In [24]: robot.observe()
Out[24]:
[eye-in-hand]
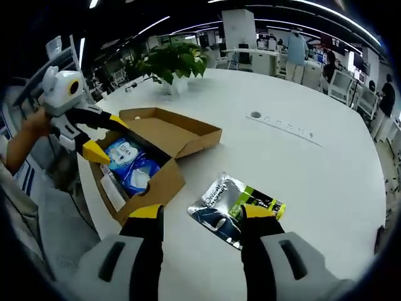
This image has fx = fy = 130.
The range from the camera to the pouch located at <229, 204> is 9.3 inches.
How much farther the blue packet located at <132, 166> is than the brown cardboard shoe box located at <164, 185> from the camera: 2.2 inches.
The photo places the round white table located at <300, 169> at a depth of 10.0 inches.
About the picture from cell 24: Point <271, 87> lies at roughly 23.5 inches from the camera.
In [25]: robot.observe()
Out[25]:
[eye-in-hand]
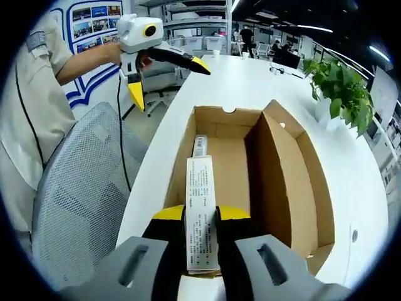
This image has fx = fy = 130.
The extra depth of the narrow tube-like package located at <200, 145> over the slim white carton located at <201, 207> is 6.6 inches.
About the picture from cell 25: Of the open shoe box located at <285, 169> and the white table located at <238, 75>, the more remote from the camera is the white table.
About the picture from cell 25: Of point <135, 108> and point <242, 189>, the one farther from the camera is point <135, 108>.
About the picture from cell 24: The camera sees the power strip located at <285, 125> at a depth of 14.6 inches.
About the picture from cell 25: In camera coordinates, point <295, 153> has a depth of 9.4 inches.
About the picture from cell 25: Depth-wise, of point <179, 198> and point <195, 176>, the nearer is point <195, 176>.
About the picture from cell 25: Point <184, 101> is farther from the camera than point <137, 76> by 11.7 inches.
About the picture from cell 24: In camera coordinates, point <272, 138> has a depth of 13.4 inches.
